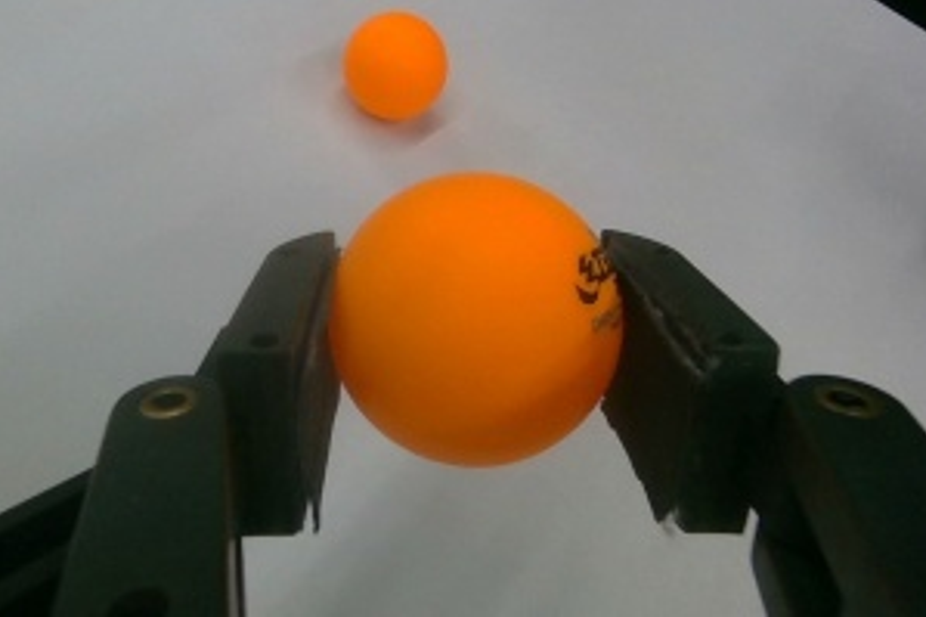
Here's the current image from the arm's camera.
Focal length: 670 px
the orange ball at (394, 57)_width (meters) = 0.038
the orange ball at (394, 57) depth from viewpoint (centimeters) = 24.3
